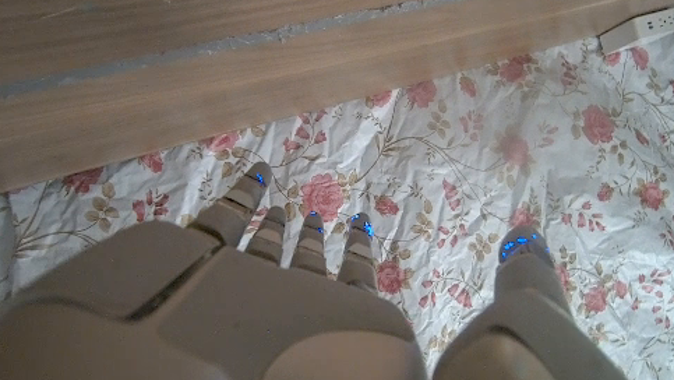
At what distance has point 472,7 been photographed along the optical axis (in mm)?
350

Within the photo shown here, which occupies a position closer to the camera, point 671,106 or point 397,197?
point 397,197

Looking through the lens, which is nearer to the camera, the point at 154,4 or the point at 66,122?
the point at 154,4

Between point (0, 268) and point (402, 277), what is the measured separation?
1.980 feet

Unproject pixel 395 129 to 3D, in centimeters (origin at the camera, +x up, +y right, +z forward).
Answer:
(10.3, 10.9, 57.6)

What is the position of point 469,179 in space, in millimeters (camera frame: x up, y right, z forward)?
(18, 249, 581)

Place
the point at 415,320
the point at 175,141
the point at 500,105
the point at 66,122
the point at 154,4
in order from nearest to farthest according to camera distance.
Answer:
1. the point at 154,4
2. the point at 66,122
3. the point at 175,141
4. the point at 415,320
5. the point at 500,105

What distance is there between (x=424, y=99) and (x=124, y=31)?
487 millimetres

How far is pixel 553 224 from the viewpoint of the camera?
1.927ft

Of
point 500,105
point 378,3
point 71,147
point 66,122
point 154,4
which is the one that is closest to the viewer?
point 154,4

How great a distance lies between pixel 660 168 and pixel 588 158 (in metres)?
0.191

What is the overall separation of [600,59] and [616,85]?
0.064 meters

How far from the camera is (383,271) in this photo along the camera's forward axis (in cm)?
55.5

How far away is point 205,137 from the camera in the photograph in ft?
1.600

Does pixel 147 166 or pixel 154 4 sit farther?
pixel 147 166

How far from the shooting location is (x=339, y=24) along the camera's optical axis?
29.5cm

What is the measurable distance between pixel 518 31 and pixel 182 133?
1.723 feet

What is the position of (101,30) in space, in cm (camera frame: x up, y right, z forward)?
(9.6, -15.3, 20.8)

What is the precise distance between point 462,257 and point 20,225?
70.5 cm

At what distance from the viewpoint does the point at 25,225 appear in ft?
1.509

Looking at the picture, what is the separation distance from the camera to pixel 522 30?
0.486m

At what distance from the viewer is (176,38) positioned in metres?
0.240

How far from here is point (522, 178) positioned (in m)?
0.593
